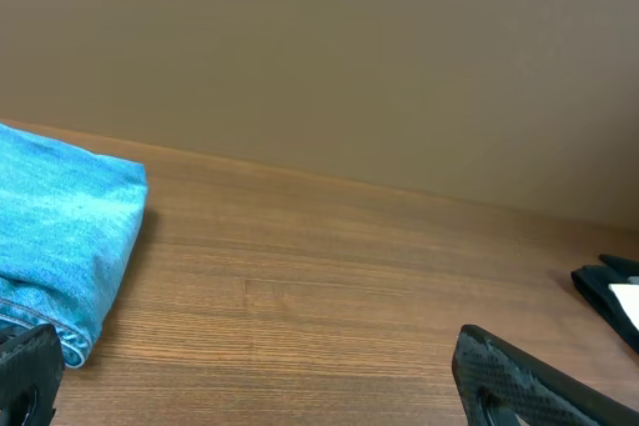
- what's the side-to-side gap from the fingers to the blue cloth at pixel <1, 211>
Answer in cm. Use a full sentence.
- The side-to-side move that centers the gripper on the blue cloth at pixel <1, 211> is 20.1 cm to the left.
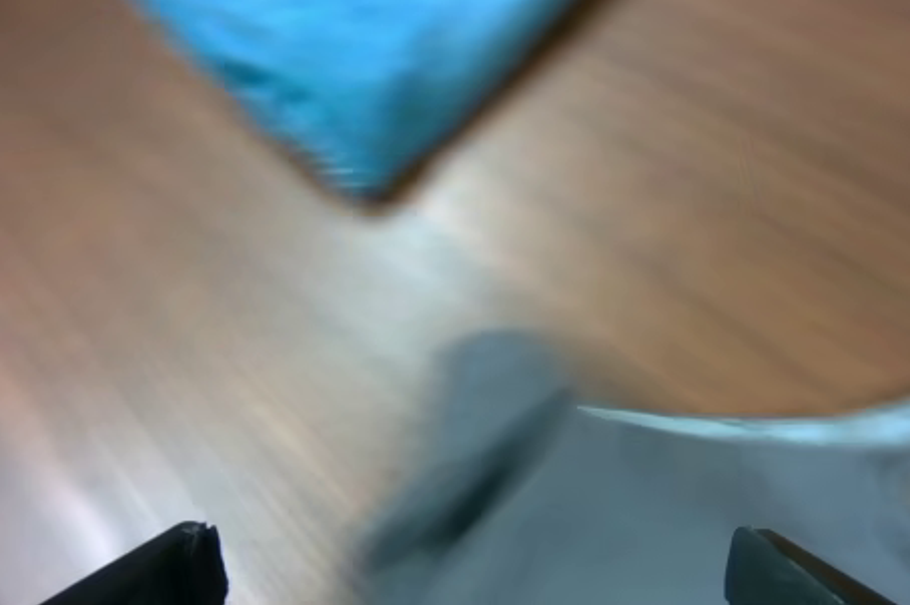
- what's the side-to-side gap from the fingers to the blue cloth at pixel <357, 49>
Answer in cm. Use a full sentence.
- The side-to-side move that centers the gripper on the blue cloth at pixel <357, 49> is 6.5 cm to the left.
